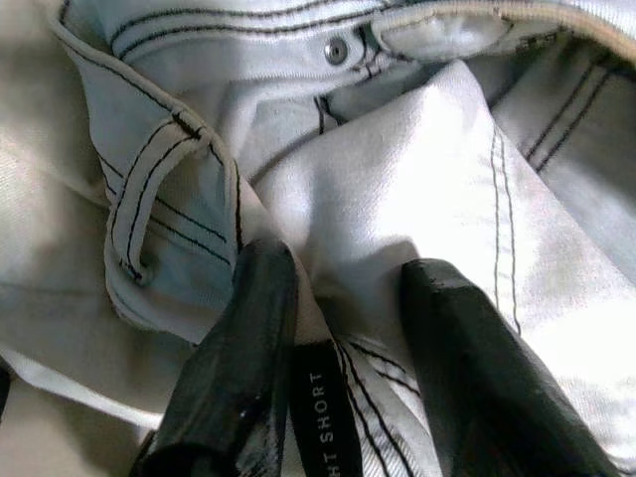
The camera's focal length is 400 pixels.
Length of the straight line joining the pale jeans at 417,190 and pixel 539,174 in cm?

Between the pale jeans at 417,190 and pixel 539,174, the distance is 4.1 cm.

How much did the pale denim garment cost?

I can't tell its price from the photo.

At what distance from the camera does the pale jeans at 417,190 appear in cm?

The pale jeans at 417,190 is at a depth of 10.3 cm.

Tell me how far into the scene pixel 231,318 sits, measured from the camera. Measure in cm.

The distance between the lens and pixel 231,318 is 6.8 cm.

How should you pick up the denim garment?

I should pinch a thick fold of the fabric firmly between my fingers and lift slowly so it doesn't snag.

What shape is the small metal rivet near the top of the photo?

Round, like a small disc.

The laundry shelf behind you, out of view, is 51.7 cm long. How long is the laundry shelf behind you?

The laundry shelf behind me is 51.7 cm long.

